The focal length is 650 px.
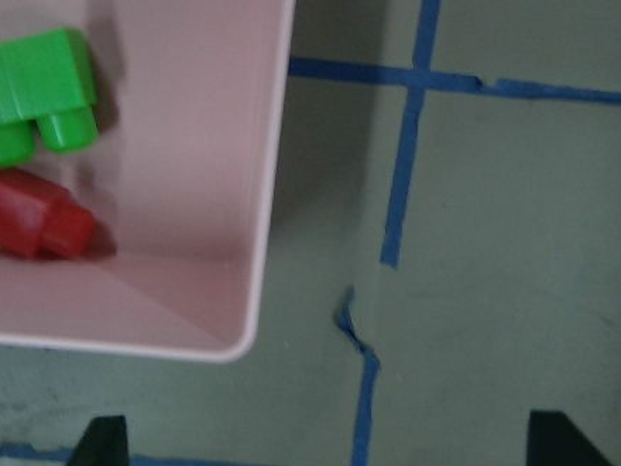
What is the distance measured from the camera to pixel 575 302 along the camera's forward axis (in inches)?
14.85

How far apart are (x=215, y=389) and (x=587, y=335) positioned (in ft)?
0.702

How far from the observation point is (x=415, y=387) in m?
0.384

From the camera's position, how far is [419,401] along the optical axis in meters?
0.386

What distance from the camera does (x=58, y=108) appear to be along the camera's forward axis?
298 millimetres

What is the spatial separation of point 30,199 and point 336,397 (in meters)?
0.200

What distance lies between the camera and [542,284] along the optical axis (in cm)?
37.3

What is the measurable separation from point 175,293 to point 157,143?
8.1 centimetres

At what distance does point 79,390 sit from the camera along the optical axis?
0.372m

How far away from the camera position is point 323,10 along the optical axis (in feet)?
1.076

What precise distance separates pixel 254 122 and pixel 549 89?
15.7cm

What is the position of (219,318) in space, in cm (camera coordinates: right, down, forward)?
(-4.0, 3.8, 29.0)

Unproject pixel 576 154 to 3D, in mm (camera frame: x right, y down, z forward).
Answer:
(143, -42, 356)

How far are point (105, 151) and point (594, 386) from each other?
1.006 ft

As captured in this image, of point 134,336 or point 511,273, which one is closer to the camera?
point 134,336

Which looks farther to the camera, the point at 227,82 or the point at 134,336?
the point at 227,82

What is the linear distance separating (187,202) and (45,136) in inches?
3.11

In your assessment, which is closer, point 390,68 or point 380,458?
point 390,68

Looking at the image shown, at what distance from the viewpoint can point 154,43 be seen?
0.324 metres

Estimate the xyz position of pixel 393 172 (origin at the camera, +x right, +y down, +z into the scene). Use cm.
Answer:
(4.4, -3.2, 35.2)

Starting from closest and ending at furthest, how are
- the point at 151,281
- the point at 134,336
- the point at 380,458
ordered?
the point at 134,336 < the point at 151,281 < the point at 380,458

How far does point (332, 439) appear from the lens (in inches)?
15.33

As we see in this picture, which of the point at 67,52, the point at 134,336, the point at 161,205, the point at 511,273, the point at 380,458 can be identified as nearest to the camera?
the point at 134,336
